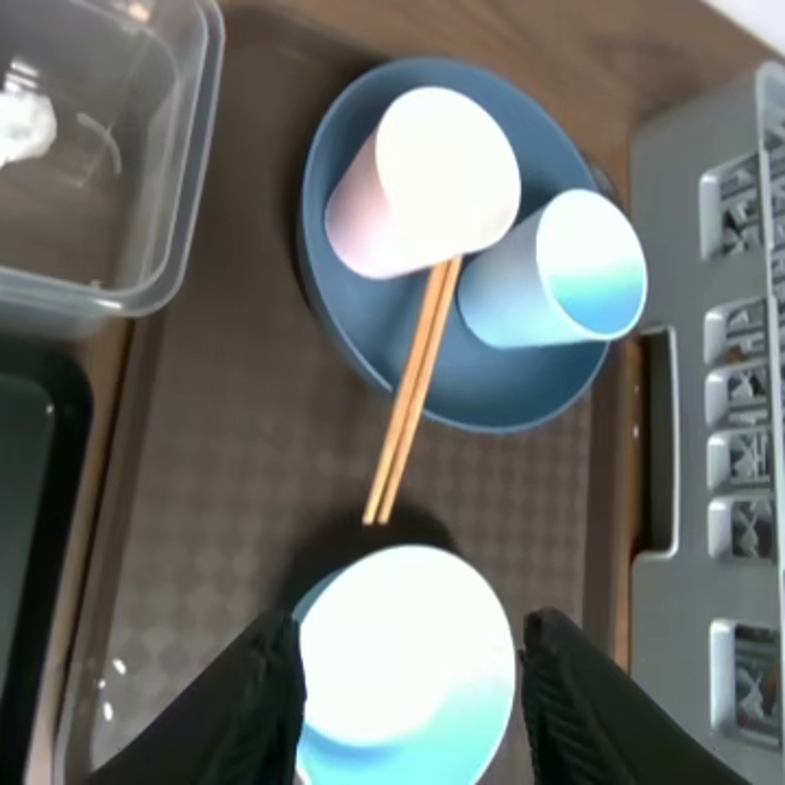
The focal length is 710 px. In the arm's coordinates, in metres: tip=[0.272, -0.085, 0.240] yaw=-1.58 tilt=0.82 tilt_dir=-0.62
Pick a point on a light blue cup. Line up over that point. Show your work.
Light blue cup: pixel (517, 284)
Spot straight below the gripper: (97, 561)
Gap right in the picture ≈ 0.179 m
Gap up in the picture ≈ 0.139 m
Picture right, in the arm's axes = (cos(yaw), sin(yaw)) = (cos(-1.58), sin(-1.58)) = (-0.009, -1.000)
Picture up, in the arm's axes = (-sin(yaw), cos(yaw)) = (1.000, -0.009)
Move = gap right · picture right + gap up · picture up = 0.179 · (-0.009, -1.000) + 0.139 · (1.000, -0.009) = (0.137, -0.180) m
Target = tip + move = (0.272, -0.085) + (0.137, -0.180) = (0.409, -0.265) m
Length of the move = √(0.137² + (-0.180)²) = 0.226 m
Lined up to begin with (within 0.02 m)? 0.226 ≥ 0.02, so no
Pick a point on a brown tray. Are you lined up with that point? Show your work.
Brown tray: pixel (251, 415)
Spot straight below the gripper: (97, 561)
Gap right in the picture ≈ 0.064 m
Gap up in the picture ≈ 0.070 m
Picture right, in the arm's axes = (cos(yaw), sin(yaw)) = (cos(-1.58), sin(-1.58)) = (-0.009, -1.000)
Picture up, in the arm's axes = (-sin(yaw), cos(yaw)) = (1.000, -0.009)
Move = gap right · picture right + gap up · picture up = 0.064 · (-0.009, -1.000) + 0.070 · (1.000, -0.009) = (0.069, -0.065) m
Target = tip + move = (0.272, -0.085) + (0.069, -0.065) = (0.341, -0.150) m
Length of the move = √(0.069² + (-0.065)²) = 0.095 m
Lined up (within 0.02 m)? 0.095 ≥ 0.02, so no
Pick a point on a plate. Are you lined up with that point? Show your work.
Plate: pixel (502, 391)
Spot straight below the gripper: (97, 561)
Gap right in the picture ≈ 0.203 m
Gap up in the picture ≈ 0.093 m
Picture right, in the arm's axes = (cos(yaw), sin(yaw)) = (cos(-1.58), sin(-1.58)) = (-0.009, -1.000)
Picture up, in the arm's axes = (-sin(yaw), cos(yaw)) = (1.000, -0.009)
Move = gap right · picture right + gap up · picture up = 0.203 · (-0.009, -1.000) + 0.093 · (1.000, -0.009) = (0.091, -0.204) m
Target = tip + move = (0.272, -0.085) + (0.091, -0.204) = (0.363, -0.289) m
Length of the move = √(0.091² + (-0.204)²) = 0.223 m
Lined up (within 0.02 m)? 0.223 ≥ 0.02, so no
